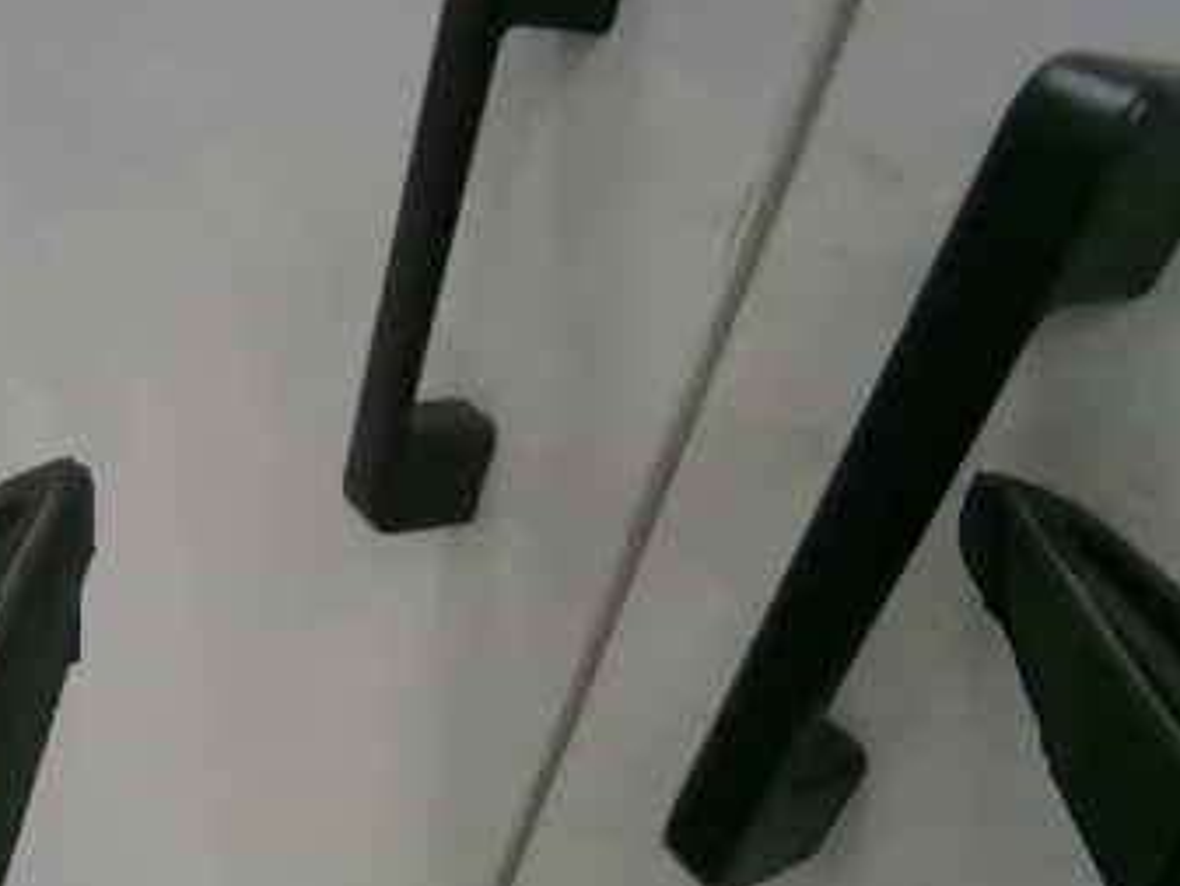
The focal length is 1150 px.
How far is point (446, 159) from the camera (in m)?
0.167
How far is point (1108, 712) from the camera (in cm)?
9.5
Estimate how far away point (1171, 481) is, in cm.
11.6
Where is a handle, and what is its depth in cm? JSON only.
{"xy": [1122, 127], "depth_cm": 10.0}
